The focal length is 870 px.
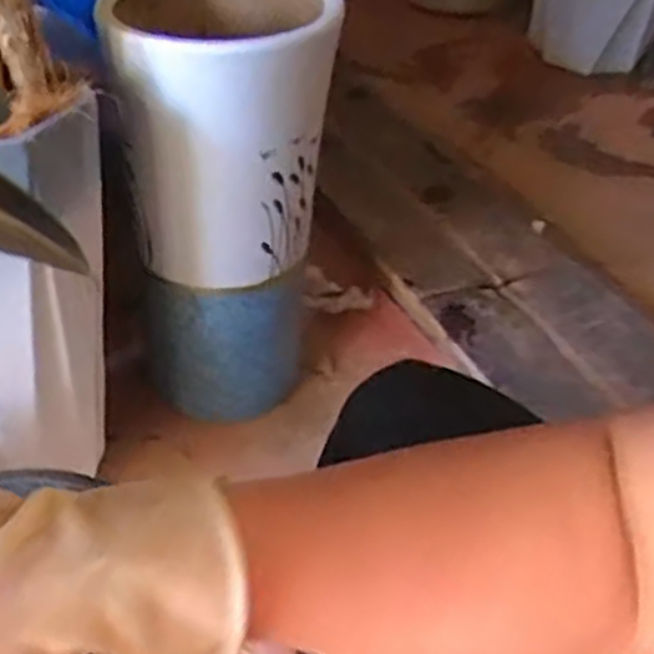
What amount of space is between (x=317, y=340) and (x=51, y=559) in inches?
41.87

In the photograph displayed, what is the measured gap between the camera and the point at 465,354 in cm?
121.5

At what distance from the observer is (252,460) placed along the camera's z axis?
45.34 inches

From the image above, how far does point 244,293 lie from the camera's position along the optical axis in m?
1.077

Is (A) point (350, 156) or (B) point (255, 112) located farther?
(A) point (350, 156)

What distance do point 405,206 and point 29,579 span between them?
126.5 centimetres

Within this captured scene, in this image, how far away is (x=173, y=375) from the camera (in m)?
1.179

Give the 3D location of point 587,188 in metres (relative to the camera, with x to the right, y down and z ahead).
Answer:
(0.461, -0.253, 1.645)

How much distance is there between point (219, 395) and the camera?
3.896 feet

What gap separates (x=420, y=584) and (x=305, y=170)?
73.8 centimetres

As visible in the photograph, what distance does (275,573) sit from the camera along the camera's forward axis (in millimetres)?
332

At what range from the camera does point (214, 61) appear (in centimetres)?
85.4

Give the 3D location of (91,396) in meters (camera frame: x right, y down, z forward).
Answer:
(-0.286, 0.086, 1.035)

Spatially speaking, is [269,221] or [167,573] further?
[269,221]

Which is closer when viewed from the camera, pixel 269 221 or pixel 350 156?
pixel 269 221

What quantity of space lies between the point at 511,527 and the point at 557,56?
2.201 metres

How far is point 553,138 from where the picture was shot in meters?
1.705

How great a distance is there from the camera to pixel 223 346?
3.710 feet

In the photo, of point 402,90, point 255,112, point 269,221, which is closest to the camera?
point 255,112

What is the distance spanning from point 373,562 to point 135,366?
0.886 m

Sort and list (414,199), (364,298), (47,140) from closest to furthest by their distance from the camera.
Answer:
(47,140) → (364,298) → (414,199)

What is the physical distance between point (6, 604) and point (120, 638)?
3.9 cm

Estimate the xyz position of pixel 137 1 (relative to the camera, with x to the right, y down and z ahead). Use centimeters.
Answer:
(-23.0, -39.9, 101.7)
